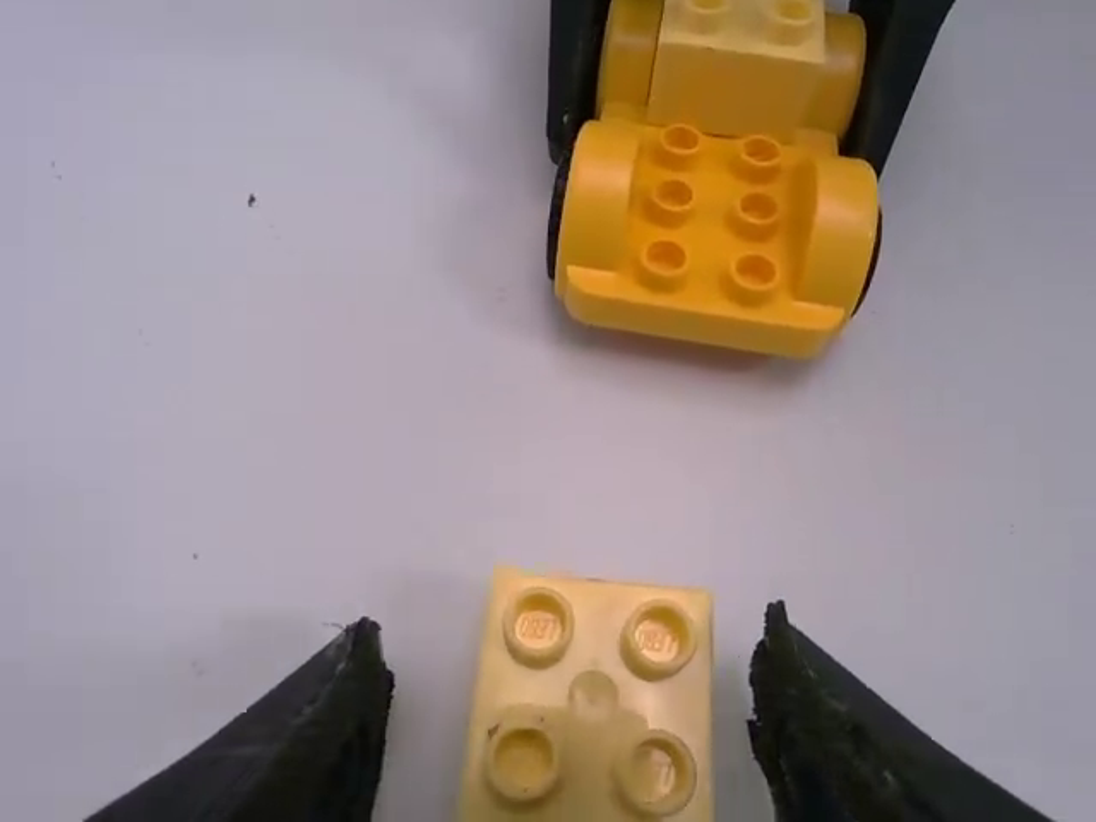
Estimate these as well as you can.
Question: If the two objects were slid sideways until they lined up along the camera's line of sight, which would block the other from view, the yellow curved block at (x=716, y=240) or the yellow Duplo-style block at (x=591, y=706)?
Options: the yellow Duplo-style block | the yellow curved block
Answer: the yellow Duplo-style block

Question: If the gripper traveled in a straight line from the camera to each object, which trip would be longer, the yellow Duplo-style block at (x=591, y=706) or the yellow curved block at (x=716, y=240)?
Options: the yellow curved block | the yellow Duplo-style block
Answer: the yellow curved block

